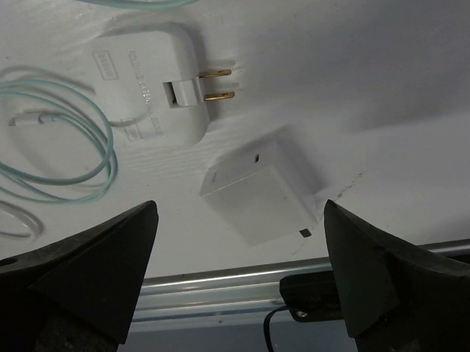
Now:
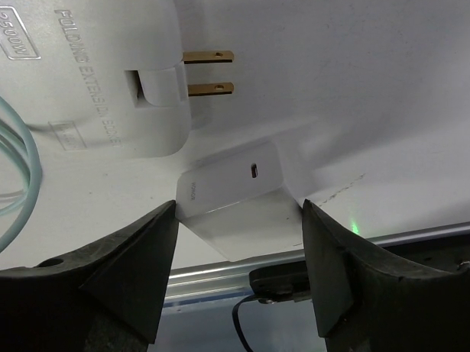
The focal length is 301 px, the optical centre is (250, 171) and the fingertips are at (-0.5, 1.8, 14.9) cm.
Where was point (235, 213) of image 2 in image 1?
[242, 191]
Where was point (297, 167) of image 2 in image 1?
[299, 163]
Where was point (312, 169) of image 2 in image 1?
[314, 166]
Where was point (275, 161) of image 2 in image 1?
[272, 150]
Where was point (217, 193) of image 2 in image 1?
[229, 176]
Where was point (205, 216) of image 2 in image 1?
[218, 192]
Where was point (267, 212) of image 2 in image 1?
[267, 191]
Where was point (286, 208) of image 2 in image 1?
[282, 187]
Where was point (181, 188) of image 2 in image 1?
[207, 177]
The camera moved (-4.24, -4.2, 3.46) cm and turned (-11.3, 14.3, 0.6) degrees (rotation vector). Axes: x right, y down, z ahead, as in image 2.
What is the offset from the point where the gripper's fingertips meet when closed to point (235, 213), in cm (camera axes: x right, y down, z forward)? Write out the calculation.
In image 1: (242, 191)
Lens distortion: small
With the camera's turn undone = (242, 191) rotated by (11.3, -14.3, -0.6) degrees = (164, 131)
Disparity in y = 131 − 213 = -82 px
Pixels from centre = 131 − 171 = -40 px
Depth = (focal length × move down − pixels from centre × move ahead) / disparity = (301 × (-4.2) − (-40) × 3.46) / (-82) = (-1264.2 − (-138.4)) / (-82) = -1125.8 / (-82) = 13.7 cm
Right of the camera = (x − centre x) × depth / focal length = (235 − 250) × 13.7 / 301 = -0.7 cm
Down from the camera = (y − centre y) × depth / focal length = (213 − 171) × 13.7 / 301 = 1.9 cm
From the fingertips = (right, down, depth) − fingertips = (-0.7, 1.9, 13.7) − (-0.5, 1.8, 14.9) = (-0.2, 0.1, -1.2) cm
Is that point where the fingertips would close? yes
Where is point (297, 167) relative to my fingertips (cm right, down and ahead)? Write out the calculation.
In image 1: (299, 163)
Lens distortion: small
With the camera's turn undone = (299, 163) rotated by (11.3, -14.3, -0.6) degrees = (223, 102)
Disparity in x = 223 − 297 = -74 px
Pixels from centre = 223 − 250 = -27 px
Depth = (focal length × move right − pixels from centre × move ahead) / disparity = (301 × (-4.24) − (-27) × 3.46) / (-74) = (-1276.24 − (-93.42)) / (-74) = -1182.82 / (-74) = 16.0 cm
Right of the camera = (x − centre x) × depth / focal length = (297 − 250) × 16.0 / 301 = 2.5 cm
Down from the camera = (y − centre y) × depth / focal length = (167 − 171) × 16.0 / 301 = -0.2 cm
From the fingertips = (right, down, depth) − fingertips = (2.5, -0.2, 16.0) − (-0.5, 1.8, 14.9) = (3.0, -2.0, 1.1) cm
Is that point where the fingertips would close? no
